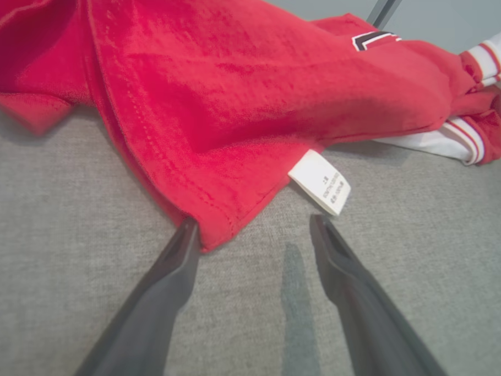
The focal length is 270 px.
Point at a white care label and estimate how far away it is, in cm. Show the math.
Pixel: (313, 172)
Edge pixels: (299, 160), (344, 203)
Span in pixels = √((344 - 299)² + (203 - 160)²) = 62 px
Real span ≈ 3.1 cm
Depth = focal length × real span / span in pixels = 270 × 3.1 / 62 = 13.5 cm
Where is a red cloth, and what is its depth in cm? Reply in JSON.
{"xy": [228, 85], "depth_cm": 11.6}
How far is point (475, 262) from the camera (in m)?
0.157
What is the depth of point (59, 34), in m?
0.104
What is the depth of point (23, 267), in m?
0.083
